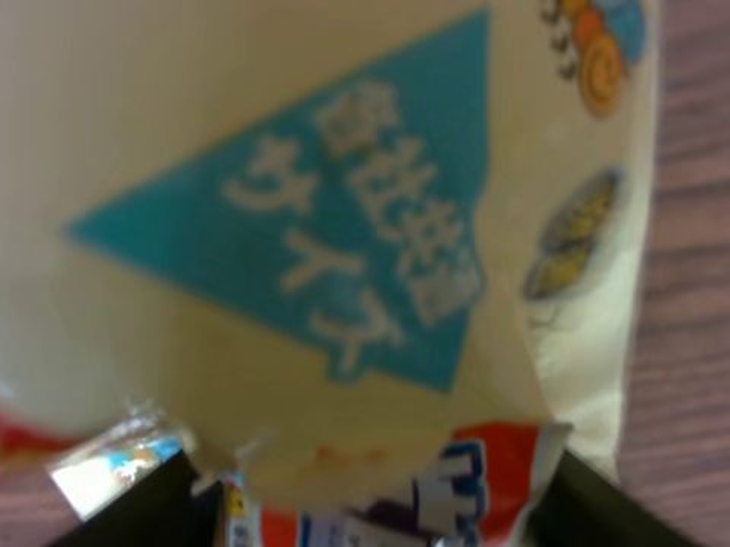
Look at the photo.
How much distance separates the camera from the spot at (187, 88)? Use a full sentence.
Answer: The z-distance from the camera to the spot at (187, 88) is 2.5 inches.
What's the distance from my viewpoint to the spot at (606, 488)? Use a full sentence.
Answer: The camera is separated from the spot at (606, 488) by 2.7 inches.
How far does the camera sit from the spot at (303, 132)? Use a full sentence.
Answer: From where the picture was taken, the spot at (303, 132) is about 2.6 inches away.
How far back from the lens is the spot at (644, 290)? Use a full sentence.
Answer: The spot at (644, 290) is at a depth of 3.6 inches.
What's the depth of the spot at (196, 186) in this frame? Use a full sentence.
Answer: Relative to the camera, the spot at (196, 186) sits at a depth of 2.7 inches.
What's the camera depth reading for the spot at (415, 347)? Use a full sentence.
Answer: The camera is separated from the spot at (415, 347) by 3.0 inches.
The spot at (37, 145) — depth? Use a full sentence.
Answer: The depth at the spot at (37, 145) is 2.7 inches.
Between the spot at (644, 290) and the spot at (187, 88), what's the distance? Use a full sentence.
Answer: The spot at (644, 290) and the spot at (187, 88) sit about 3.3 inches from each other.
